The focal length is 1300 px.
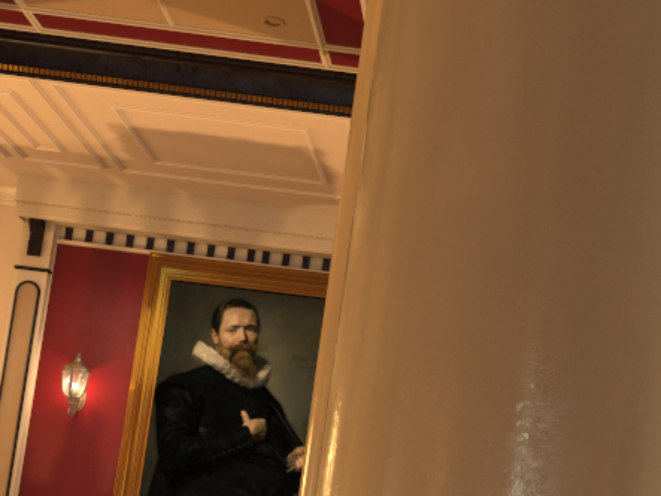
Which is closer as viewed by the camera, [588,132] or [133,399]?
[588,132]

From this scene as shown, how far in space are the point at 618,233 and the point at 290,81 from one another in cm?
1013

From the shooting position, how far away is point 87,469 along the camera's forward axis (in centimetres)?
1490

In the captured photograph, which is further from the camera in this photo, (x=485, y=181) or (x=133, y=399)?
(x=133, y=399)

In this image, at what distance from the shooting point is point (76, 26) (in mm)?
10927

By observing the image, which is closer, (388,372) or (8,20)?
(388,372)

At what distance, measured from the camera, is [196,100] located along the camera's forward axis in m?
12.3

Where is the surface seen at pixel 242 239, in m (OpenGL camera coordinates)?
(-0.95, 0.07, -15.03)

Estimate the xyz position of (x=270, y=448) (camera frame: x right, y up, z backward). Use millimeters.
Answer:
(-659, -2227, -14716)

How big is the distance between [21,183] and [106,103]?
9.83 ft

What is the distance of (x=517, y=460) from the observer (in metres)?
0.88

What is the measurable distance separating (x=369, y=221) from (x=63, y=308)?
1472 cm

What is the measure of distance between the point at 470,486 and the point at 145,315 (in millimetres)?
14536

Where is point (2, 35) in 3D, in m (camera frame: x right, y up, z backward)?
(-2.52, 1.58, -11.22)

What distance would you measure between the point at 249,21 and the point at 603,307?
376 inches

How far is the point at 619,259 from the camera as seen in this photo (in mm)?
916

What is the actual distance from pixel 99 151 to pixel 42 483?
3.70m

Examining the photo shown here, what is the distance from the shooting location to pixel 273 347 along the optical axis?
15.0 m

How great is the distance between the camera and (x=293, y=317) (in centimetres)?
1510

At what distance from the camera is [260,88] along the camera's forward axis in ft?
36.1

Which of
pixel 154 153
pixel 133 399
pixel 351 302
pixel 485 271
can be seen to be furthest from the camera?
pixel 133 399

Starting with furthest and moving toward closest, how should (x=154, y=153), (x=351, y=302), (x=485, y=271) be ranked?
(x=154, y=153)
(x=351, y=302)
(x=485, y=271)

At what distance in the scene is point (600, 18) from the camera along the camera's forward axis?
0.96 meters
